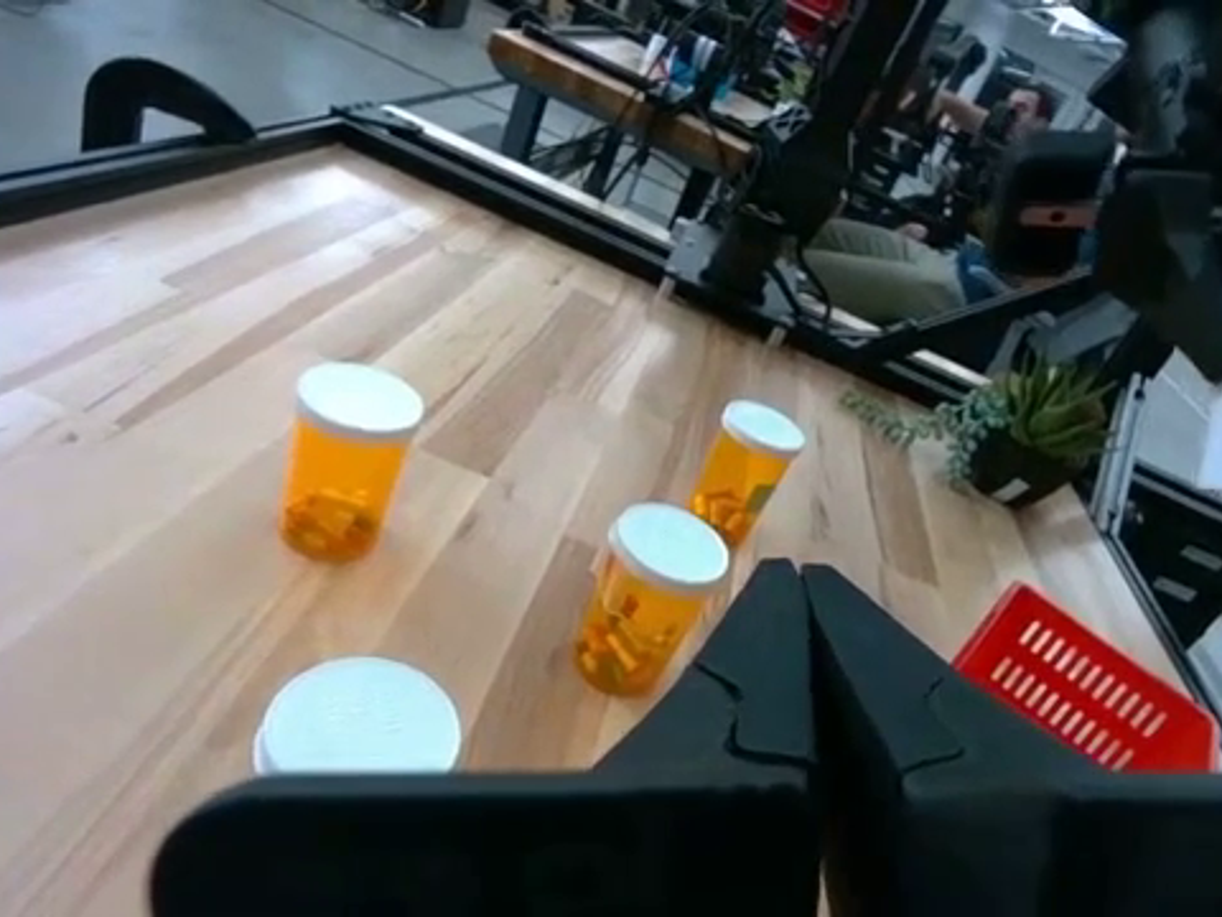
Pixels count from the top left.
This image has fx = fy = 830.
Q: When painting this scene from back to front, would the green potted plant be painted after the pill bottle at (665, 561)?
A: no
Q: If a crop mistakenly cut the part of the basket at (1034, 658) out of the photo, which half was kept, left or right?
A: left
Q: If a cloth were dragged sideways across the view toward the left, which would be the final one it met, the pill bottle at (665, 561) or the green potted plant?
A: the pill bottle
Q: If the arm adds an item to the right end of the row formed by the pill bottle at (665, 561) and the green potted plant, which one does it go next to, the green potted plant or the pill bottle at (665, 561)?
A: the green potted plant
